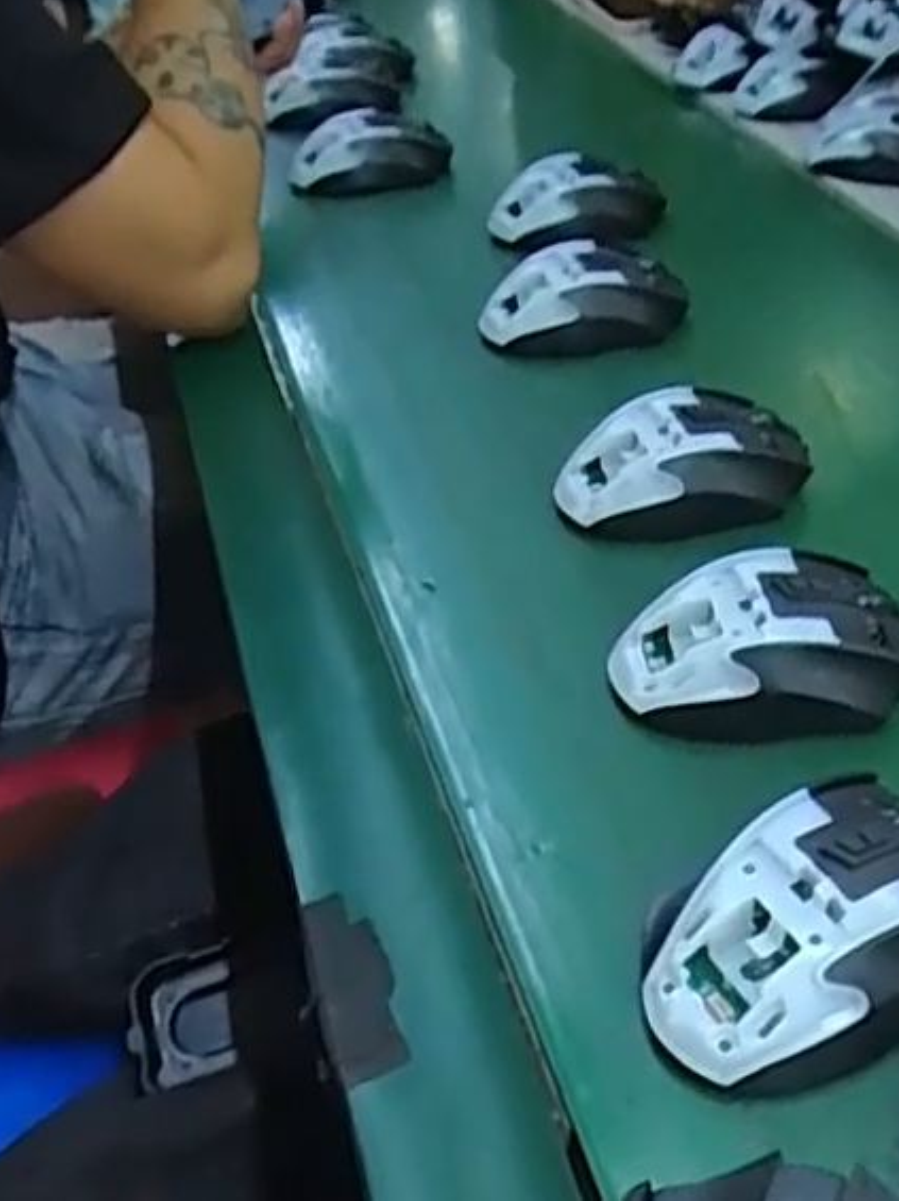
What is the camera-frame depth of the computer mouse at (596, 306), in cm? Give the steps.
Edges: (480, 312), (688, 306)
Actual size across the view ≈ 11.5 cm
Size in the image = √((688 − 480)² + (312 − 306)²) = 208 px
Focal length ≈ 1250 px
Depth = focal length × actual size ÷ size in the image = 1250 × 11.5 ÷ 208 = 69.1 cm
